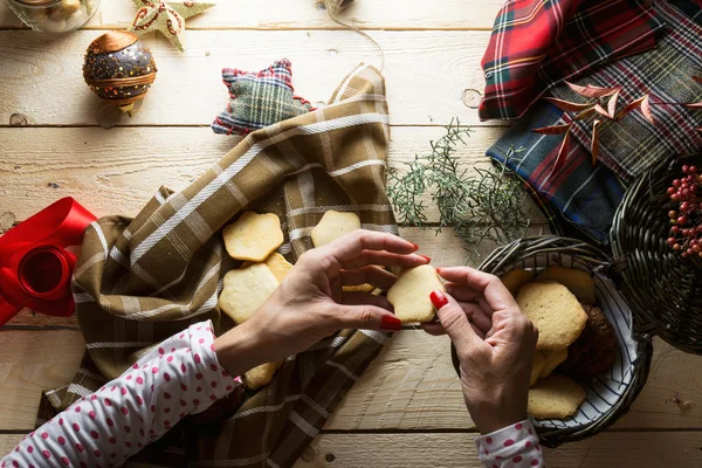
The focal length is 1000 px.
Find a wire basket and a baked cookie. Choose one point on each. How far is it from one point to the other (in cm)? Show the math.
Wire basket: at (618, 314), depth ≈ 108.1 cm
Baked cookie: at (592, 346), depth ≈ 106.4 cm
Gap across the image ≈ 4.6 cm
Depth gap = 108.1 − 106.4 = 1.7 cm
Total distance = √(gap across the image² + depth gap²) = √(4.6² + 1.7²) = 4.9 cm
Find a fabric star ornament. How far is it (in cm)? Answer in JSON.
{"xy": [259, 98], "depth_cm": 114.3}
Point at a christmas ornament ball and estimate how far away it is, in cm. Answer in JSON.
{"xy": [118, 68], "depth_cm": 111.0}
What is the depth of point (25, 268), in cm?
111.9
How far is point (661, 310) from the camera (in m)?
1.04
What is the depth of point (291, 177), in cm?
115.9
